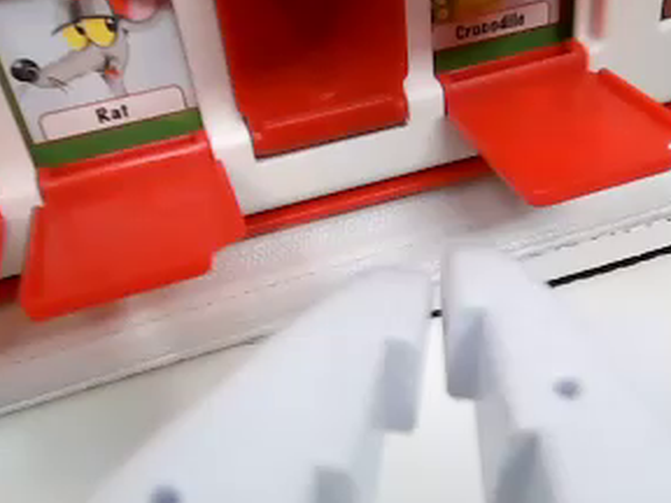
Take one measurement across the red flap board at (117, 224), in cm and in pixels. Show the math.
Actual span ≈ 2.8 cm
Endpoints: (28, 249), (230, 194)
Span in the image = √((230 − 28)² + (249 − 194)²) = 209 px
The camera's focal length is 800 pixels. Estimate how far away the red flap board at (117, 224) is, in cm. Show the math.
Distance = focal length × actual span ÷ span in the image = 800 × 2.8 ÷ 209 = 10.7 cm
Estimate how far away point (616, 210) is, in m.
0.15
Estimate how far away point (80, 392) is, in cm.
14.6
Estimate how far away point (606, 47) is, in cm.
13.5
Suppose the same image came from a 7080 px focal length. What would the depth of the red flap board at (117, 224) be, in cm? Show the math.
Distance = focal length × actual span ÷ span in the image = 7080 × 2.8 ÷ 209 = 94.9 cm
